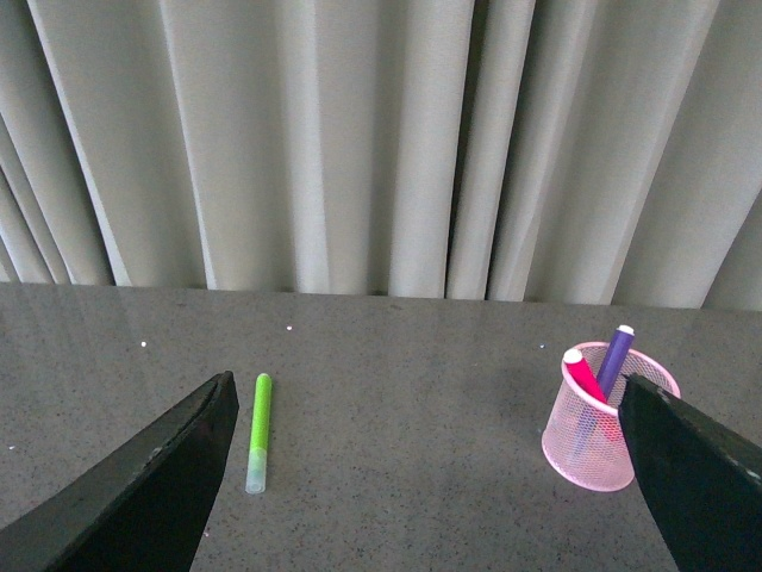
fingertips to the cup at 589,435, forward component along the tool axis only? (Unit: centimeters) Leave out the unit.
19.4

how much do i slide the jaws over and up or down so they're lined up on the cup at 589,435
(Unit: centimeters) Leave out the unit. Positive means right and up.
[+16.0, -22.0]

